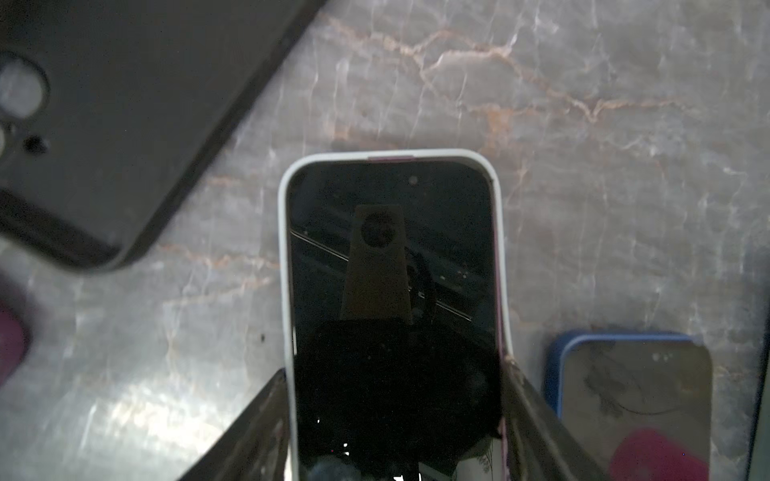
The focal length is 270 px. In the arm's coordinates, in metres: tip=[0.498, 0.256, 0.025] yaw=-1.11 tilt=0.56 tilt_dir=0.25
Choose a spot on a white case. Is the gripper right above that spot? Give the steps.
White case: pixel (284, 250)
Going straight down, the gripper lands at: (392, 385)
Offset right in the picture ≈ -0.037 m
Offset up in the picture ≈ 0.044 m
Picture right, in the arm's axes = (cos(yaw), sin(yaw)) = (cos(-1.11), sin(-1.11)) = (0.445, -0.896)
Picture up, in the arm's axes = (-sin(yaw), cos(yaw)) = (0.896, 0.445)
Move = offset right · picture right + offset up · picture up = -0.037 · (0.445, -0.896) + 0.044 · (0.896, 0.445) = (0.023, 0.053) m
Goal = tip + move = (0.498, 0.256) + (0.023, 0.053) = (0.521, 0.309) m
Distance to move = √(0.023² + 0.053²) = 0.058 m
Lined up (within 0.02 m)? 0.058 ≥ 0.02, so no
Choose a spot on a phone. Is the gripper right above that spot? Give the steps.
Phone: pixel (394, 271)
Going straight down, the gripper lands at: (392, 385)
Offset right in the picture ≈ 0.000 m
Offset up in the picture ≈ 0.037 m
Picture right, in the arm's axes = (cos(yaw), sin(yaw)) = (cos(-1.11), sin(-1.11)) = (0.445, -0.896)
Picture up, in the arm's axes = (-sin(yaw), cos(yaw)) = (0.896, 0.445)
Move = offset right · picture right + offset up · picture up = 0.000 · (0.445, -0.896) + 0.037 · (0.896, 0.445) = (0.033, 0.016) m
Goal = tip + move = (0.498, 0.256) + (0.033, 0.016) = (0.531, 0.272) m
Distance to move = √(0.033² + 0.016²) = 0.037 m
Lined up (within 0.02 m)? 0.037 ≥ 0.02, so no
